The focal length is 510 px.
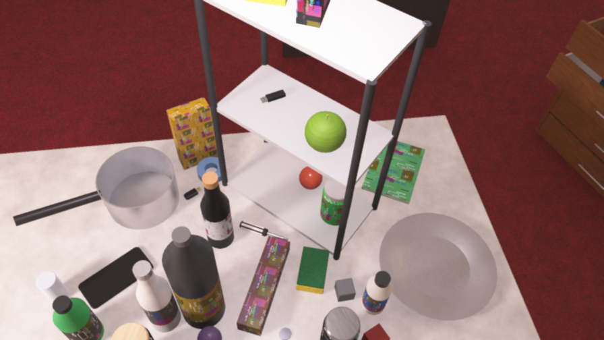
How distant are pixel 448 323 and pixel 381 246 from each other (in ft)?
0.689

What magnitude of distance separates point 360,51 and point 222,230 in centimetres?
51.6

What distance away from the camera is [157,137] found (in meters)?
2.270

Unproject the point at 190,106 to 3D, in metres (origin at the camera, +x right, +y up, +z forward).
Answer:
(-0.251, 0.143, 1.139)

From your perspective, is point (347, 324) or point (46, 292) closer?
point (347, 324)

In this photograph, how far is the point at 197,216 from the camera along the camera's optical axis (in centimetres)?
118.1

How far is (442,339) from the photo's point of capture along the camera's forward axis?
103.1 centimetres

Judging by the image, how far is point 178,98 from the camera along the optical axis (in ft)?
7.924

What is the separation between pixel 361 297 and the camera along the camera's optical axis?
1.079 m

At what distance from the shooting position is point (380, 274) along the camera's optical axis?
3.189 ft

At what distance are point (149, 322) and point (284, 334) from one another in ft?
0.907

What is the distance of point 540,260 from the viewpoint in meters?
1.977

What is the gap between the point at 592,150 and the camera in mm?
2115

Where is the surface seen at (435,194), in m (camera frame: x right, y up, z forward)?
(0.327, -0.060, 1.243)

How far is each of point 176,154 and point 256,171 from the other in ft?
0.699

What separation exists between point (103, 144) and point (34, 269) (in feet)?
4.040

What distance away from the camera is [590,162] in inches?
84.55

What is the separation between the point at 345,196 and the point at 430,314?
332 millimetres

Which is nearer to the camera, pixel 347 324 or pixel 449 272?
pixel 347 324

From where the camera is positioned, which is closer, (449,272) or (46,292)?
(46,292)

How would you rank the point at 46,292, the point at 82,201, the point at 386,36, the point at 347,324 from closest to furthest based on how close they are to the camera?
the point at 386,36 < the point at 347,324 < the point at 46,292 < the point at 82,201

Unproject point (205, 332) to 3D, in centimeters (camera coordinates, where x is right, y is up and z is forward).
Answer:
(-18.6, -31.3, 97.4)

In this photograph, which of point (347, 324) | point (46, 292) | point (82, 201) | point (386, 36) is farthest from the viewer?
point (82, 201)
